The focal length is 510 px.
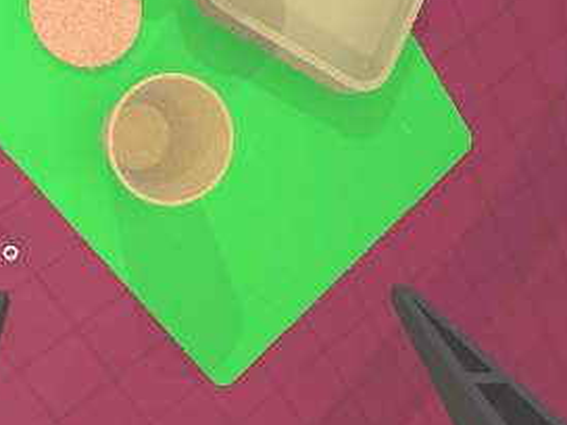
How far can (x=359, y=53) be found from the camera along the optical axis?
48.0cm

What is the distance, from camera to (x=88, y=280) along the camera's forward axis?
15.35 inches

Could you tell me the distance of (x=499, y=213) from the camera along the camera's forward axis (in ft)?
1.972

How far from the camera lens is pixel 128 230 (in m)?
0.400

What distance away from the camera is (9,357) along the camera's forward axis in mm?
367

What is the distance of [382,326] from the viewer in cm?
54.9

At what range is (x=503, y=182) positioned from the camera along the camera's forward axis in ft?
1.957

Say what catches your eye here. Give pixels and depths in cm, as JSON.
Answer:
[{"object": "coaster", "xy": [84, 9], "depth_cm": 35.0}, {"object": "cup", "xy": [169, 138], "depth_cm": 40.1}]
